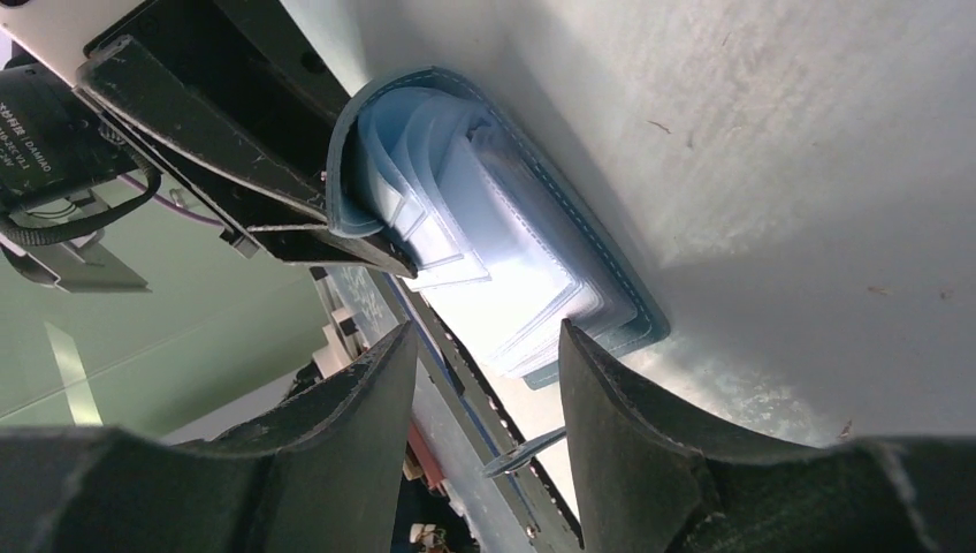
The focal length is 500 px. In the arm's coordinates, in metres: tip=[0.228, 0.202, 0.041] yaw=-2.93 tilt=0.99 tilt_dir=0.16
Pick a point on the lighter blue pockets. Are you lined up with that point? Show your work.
Lighter blue pockets: at (506, 254)
Going straight down, the gripper lands at: (523, 313)
Error right in the image ~ -0.009 m
Error up in the image ~ 0.018 m
Image right, in the arm's axes = (cos(yaw), sin(yaw)) = (cos(-2.93), sin(-2.93)) = (-0.978, -0.210)
Image up, in the arm's axes = (-sin(yaw), cos(yaw)) = (0.210, -0.978)
Move = error right * image right + error up * image up = -0.009 * (-0.978, -0.210) + 0.018 * (0.210, -0.978) = (0.013, -0.016) m
Goal = tip + move = (0.228, 0.202) + (0.013, -0.016) = (0.241, 0.186) m
Distance to move = sqrt(0.013**2 + (-0.016)**2) = 0.021 m
Lined up (within 0.02 m)? 0.021 >= 0.02, so no
